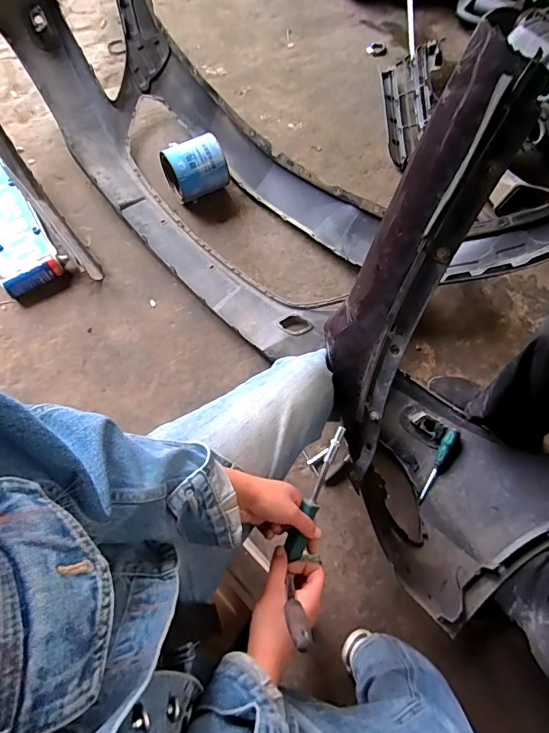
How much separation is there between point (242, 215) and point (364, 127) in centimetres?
52.0

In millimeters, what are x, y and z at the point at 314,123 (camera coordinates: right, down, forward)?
(132, -811, 1410)

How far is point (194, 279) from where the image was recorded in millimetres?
1205

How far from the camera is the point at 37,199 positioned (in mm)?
1262

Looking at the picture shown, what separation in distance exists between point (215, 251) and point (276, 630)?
3.249 feet

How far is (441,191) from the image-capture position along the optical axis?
0.525m

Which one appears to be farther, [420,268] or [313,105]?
[313,105]

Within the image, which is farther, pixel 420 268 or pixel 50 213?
pixel 50 213

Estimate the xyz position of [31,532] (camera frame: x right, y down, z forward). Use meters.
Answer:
(-0.135, 0.092, 0.244)

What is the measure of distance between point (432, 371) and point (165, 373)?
69.9 cm

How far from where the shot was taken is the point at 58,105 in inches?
50.37

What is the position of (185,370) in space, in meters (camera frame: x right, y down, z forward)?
(-0.232, 0.010, 1.131)

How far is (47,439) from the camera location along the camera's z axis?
1.009 ft

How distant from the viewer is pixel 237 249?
1255 millimetres

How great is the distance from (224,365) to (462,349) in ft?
2.093

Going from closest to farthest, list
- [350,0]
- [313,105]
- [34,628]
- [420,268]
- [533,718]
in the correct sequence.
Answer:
[34,628], [420,268], [533,718], [313,105], [350,0]

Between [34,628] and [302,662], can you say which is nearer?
[34,628]

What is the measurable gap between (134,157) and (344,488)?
3.740 ft

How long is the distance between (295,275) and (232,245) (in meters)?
0.209

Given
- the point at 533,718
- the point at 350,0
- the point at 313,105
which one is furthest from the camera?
the point at 350,0

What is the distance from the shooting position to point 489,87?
46.2 cm

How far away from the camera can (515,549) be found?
926mm

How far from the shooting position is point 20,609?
220mm
